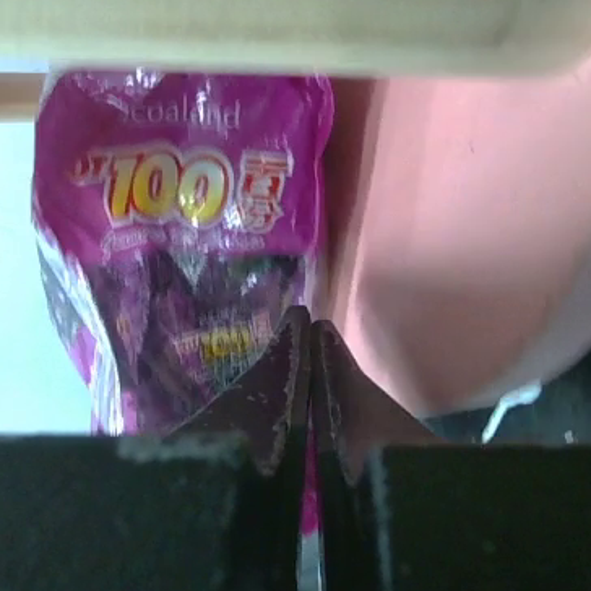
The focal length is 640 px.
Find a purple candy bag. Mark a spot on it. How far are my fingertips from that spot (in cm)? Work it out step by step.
Where the fingertips would meet: at (310, 331), depth ≈ 14.9 cm
Purple candy bag: at (184, 275), depth ≈ 15.5 cm
Ahead = object depth − fingertip depth = 15.5 − 14.9 = 0.6 cm
Right of the fingertips ≈ -3.1 cm
Down from the fingertips ≈ -1.3 cm
Straight-line distance = √(ahead² + right² + down²) = √(0.6² + (-3.1)² + (-1.3)²) = 3.4 cm
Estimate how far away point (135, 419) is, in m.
0.151
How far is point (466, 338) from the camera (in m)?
0.116
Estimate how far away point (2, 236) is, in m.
0.530
